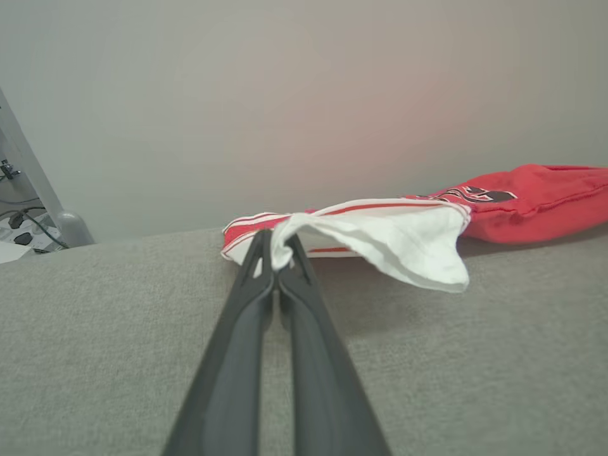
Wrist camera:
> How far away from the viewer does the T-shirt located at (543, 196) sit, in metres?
Approximately 0.235 metres
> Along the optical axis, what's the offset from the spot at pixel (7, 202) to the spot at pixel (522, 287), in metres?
Approximately -0.645 metres
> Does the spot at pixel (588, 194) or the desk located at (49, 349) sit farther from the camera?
The spot at pixel (588, 194)
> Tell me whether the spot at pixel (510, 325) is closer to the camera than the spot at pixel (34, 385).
No
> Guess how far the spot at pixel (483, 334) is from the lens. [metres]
Approximately 0.190 metres
